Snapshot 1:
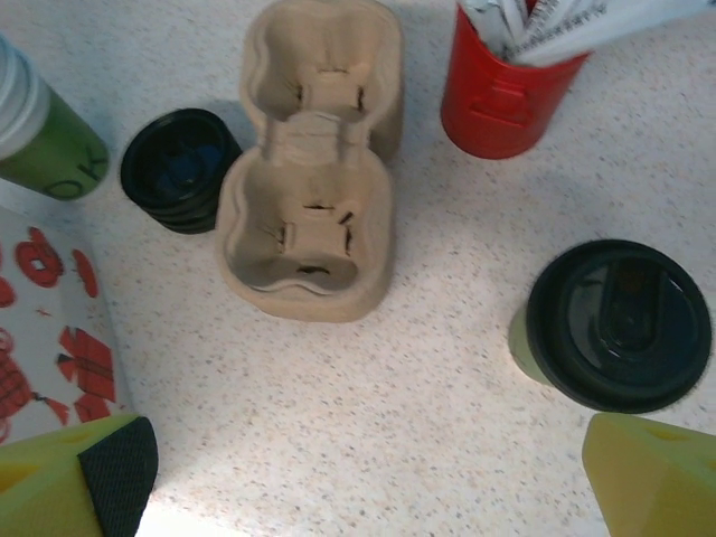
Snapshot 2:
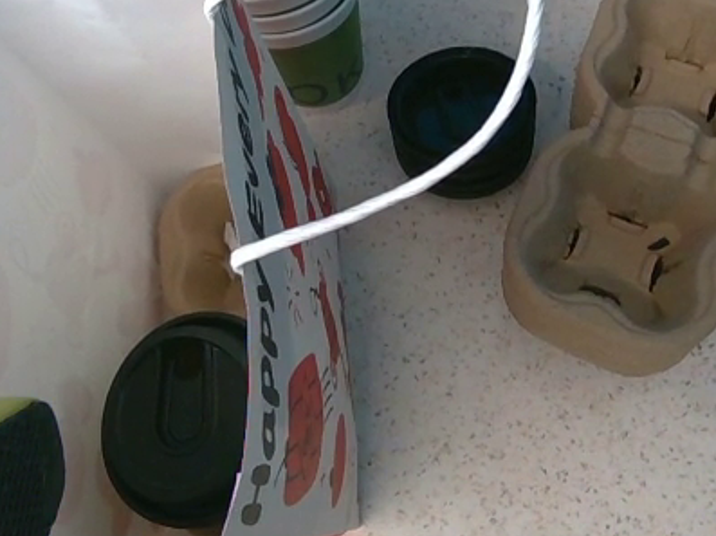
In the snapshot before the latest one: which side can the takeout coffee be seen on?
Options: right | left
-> right
